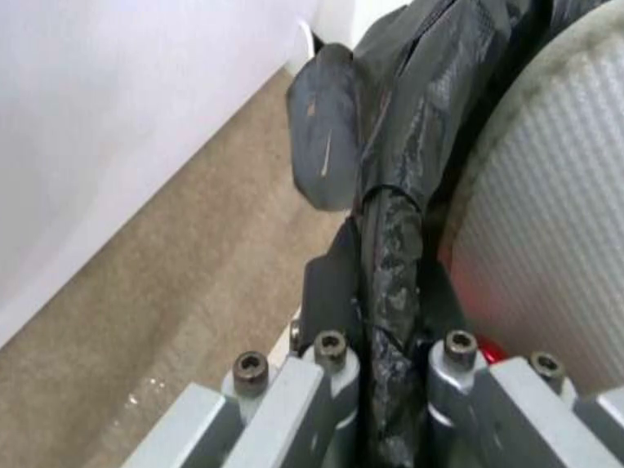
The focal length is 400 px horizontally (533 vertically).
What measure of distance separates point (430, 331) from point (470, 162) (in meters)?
0.063

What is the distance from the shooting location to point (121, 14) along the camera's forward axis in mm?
424

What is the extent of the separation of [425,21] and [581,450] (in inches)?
3.74

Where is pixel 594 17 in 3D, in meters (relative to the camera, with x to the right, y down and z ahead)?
(0.089, -0.051, 0.122)

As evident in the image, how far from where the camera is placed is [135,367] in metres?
0.568

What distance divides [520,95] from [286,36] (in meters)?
0.887

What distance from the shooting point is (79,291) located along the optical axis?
0.585 meters

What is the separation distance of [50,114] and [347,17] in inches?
32.49

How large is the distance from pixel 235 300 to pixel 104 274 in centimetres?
19.8

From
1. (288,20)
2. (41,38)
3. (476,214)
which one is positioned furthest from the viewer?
(288,20)

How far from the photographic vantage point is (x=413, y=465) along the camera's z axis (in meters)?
0.092

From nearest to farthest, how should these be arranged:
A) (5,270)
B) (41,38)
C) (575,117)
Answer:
(575,117)
(41,38)
(5,270)

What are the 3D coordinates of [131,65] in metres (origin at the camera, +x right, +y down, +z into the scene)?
(-0.210, -0.146, 0.480)

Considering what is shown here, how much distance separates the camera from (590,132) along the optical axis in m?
0.126

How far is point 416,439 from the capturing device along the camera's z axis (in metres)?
0.094

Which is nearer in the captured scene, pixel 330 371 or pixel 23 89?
pixel 330 371

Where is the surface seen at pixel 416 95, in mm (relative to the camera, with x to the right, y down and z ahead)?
(30, -29, 112)

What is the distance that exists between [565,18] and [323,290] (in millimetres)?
104

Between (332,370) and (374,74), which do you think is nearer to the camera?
(332,370)

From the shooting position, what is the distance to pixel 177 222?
703mm

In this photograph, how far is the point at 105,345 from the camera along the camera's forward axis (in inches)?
22.27

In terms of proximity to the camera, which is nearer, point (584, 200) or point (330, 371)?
point (330, 371)

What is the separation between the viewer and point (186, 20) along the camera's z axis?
21.41 inches
